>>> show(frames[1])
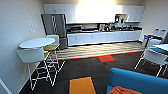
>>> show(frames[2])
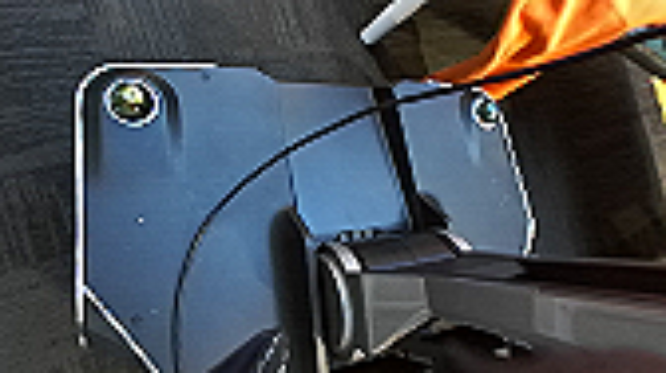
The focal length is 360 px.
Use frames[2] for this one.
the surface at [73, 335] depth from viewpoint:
0.599 m
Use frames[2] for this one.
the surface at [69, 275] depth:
0.598 m
